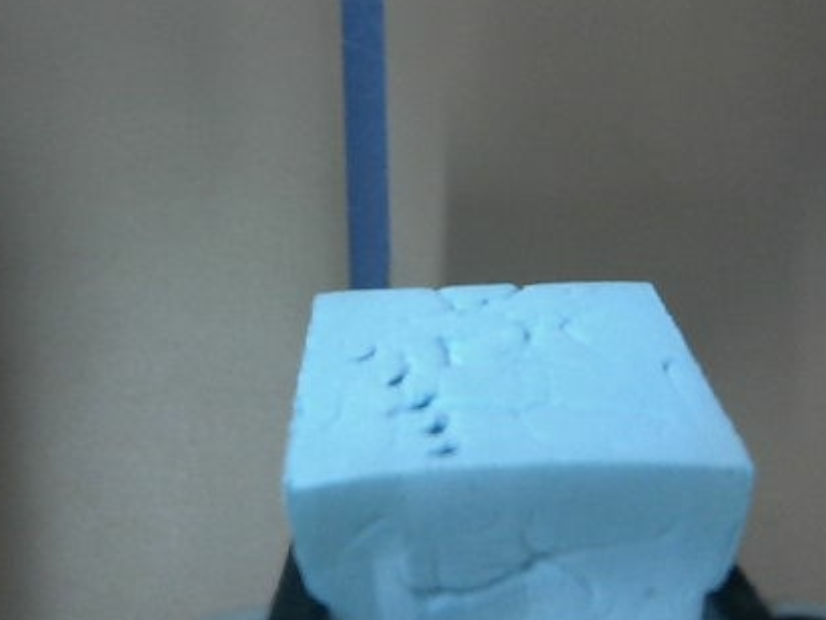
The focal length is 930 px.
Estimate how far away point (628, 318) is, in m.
0.158
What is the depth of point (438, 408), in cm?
13.1
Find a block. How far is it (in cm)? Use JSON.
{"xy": [516, 478], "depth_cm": 11.8}
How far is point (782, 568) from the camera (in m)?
0.228
